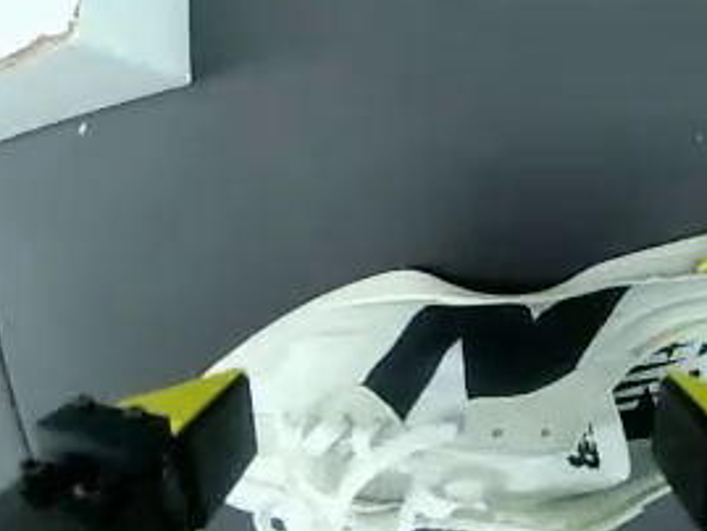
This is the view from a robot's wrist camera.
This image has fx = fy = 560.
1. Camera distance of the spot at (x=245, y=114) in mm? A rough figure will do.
Approx. 275 mm.
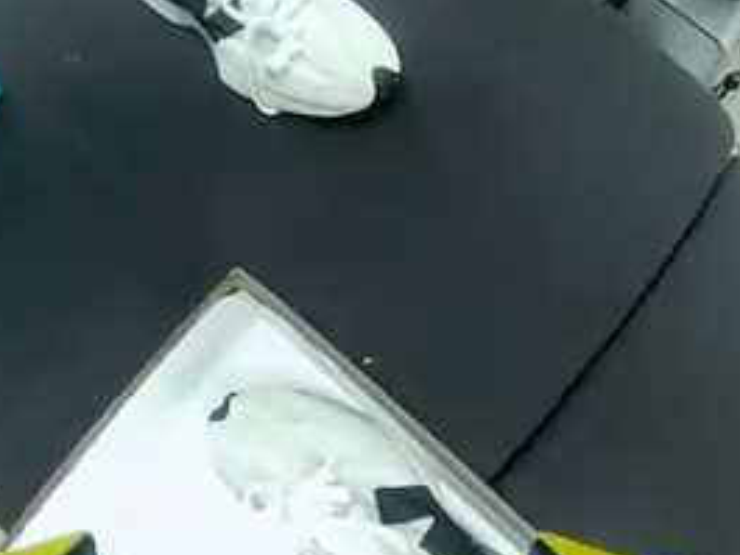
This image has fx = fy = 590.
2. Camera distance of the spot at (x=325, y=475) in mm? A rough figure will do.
Approx. 335 mm.
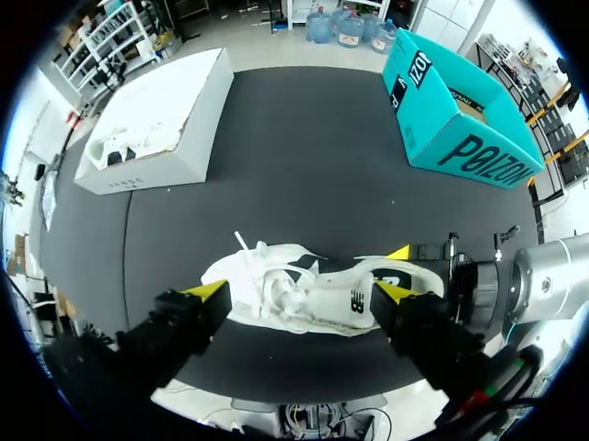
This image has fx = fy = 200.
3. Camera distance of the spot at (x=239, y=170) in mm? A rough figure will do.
Approx. 303 mm.
